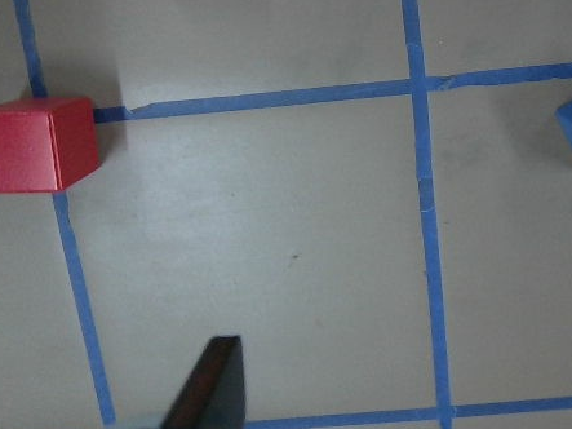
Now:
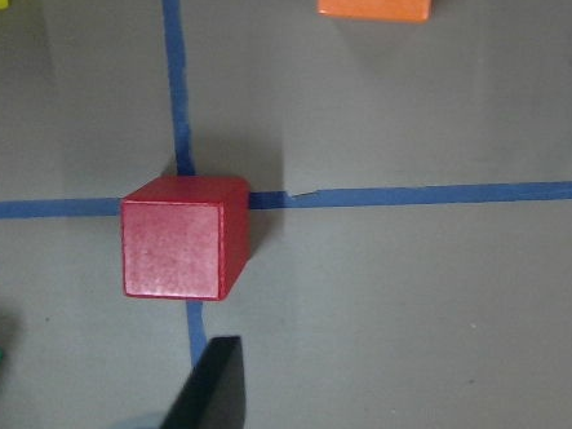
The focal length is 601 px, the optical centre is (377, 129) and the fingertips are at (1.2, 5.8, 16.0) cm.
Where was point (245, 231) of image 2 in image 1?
[92, 140]
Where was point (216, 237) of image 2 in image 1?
[49, 139]
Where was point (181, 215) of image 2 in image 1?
[20, 123]
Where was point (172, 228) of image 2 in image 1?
[15, 135]
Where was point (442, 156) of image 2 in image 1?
[250, 69]
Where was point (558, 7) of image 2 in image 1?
out of view
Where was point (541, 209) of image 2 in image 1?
[337, 109]
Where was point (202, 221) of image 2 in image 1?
[38, 127]
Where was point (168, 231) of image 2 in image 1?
[12, 138]
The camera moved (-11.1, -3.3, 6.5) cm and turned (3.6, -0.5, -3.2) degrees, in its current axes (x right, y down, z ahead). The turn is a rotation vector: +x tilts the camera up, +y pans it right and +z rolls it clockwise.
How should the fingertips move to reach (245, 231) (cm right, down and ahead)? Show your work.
Same point in image 1: (92, 140)
Lens distortion: small
Corrected for the turn = (92, 140) rotated by (-3.6, 0.5, 3.2) degrees = (97, 162)
Parallax in x = 97 - 245 = -148 px
Pixels from centre = 97 - 377 = -280 px
Depth = (focal length * move right - pixels from centre * move ahead) / parallax = (601 * (-11.1) - (-280) * 6.5) / (-148) = (-6671.1 - (-1820)) / (-148) = -4851.1 / (-148) = 32.8 cm
Right of the camera = (x - centre x) * depth / focal length = (245 - 377) * 32.8 / 601 = -7.2 cm
Down from the camera = (y - centre y) * depth / focal length = (231 - 129) * 32.8 / 601 = 5.6 cm
Offset = (right, down, depth) - fingertips = (-7.2, 5.6, 32.8) - (1.2, 5.8, 16.0) = (-8.4, -0.2, 16.8) cm
Is that point where the fingertips would close? no
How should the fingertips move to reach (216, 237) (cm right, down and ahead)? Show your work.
Same point in image 1: (49, 139)
Lens distortion: small
Corrected for the turn = (49, 139) rotated by (-3.6, 0.5, 3.2) degrees = (54, 159)
Parallax in x = 54 - 216 = -162 px
Pixels from centre = 54 - 377 = -323 px
Depth = (focal length * move right - pixels from centre * move ahead) / parallax = (601 * (-11.1) - (-323) * 6.5) / (-162) = (-6671.1 - (-2099.5)) / (-162) = -4571.6 / (-162) = 28.2 cm
Right of the camera = (x - centre x) * depth / focal length = (216 - 377) * 28.2 / 601 = -7.6 cm
Down from the camera = (y - centre y) * depth / focal length = (237 - 129) * 28.2 / 601 = 5.1 cm
Offset = (right, down, depth) - fingertips = (-7.6, 5.1, 28.2) - (1.2, 5.8, 16.0) = (-8.8, -0.7, 12.2) cm
Is that point where the fingertips would close? no
